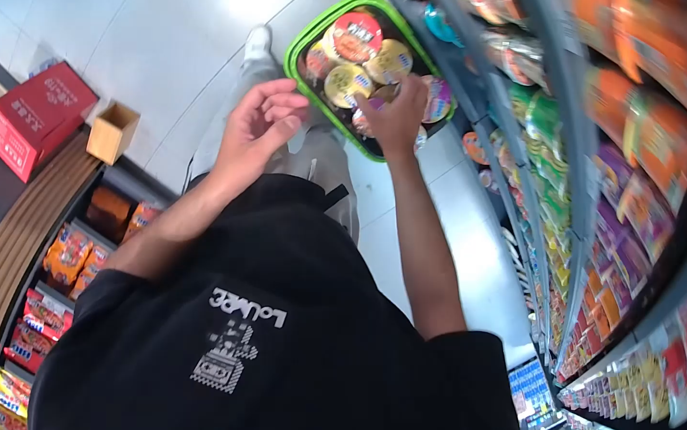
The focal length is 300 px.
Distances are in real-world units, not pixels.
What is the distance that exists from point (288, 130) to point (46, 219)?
4.005ft

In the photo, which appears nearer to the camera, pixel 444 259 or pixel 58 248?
pixel 444 259

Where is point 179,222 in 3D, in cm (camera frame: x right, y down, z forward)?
(-18.9, 0.8, 30.5)

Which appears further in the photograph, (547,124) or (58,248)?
(58,248)

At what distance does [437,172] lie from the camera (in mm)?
1756

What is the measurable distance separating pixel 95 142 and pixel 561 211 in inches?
70.05

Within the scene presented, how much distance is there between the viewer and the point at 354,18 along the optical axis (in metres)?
0.699

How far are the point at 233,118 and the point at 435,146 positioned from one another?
1485mm

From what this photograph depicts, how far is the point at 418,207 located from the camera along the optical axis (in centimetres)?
46.2

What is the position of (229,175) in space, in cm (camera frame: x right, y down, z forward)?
(-12.2, -4.3, 29.9)

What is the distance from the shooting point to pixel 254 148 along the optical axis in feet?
0.929

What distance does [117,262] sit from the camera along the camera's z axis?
11.49 inches

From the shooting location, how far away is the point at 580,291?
738 millimetres

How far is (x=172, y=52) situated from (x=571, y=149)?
4.801 feet

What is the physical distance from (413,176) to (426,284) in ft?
0.579

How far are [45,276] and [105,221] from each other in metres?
0.527

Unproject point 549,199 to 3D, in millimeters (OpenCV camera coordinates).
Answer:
(556, -42, 649)

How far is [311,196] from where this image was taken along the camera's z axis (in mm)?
503

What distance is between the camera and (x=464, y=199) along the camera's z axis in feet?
6.173

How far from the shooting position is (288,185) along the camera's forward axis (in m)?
0.494

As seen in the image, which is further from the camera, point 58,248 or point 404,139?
point 58,248
